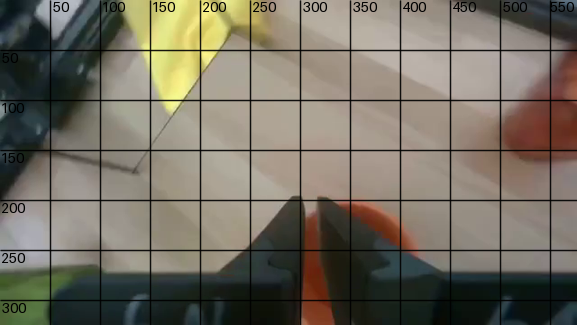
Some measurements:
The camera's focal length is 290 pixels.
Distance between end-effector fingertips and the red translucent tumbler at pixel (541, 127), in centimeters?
22.4
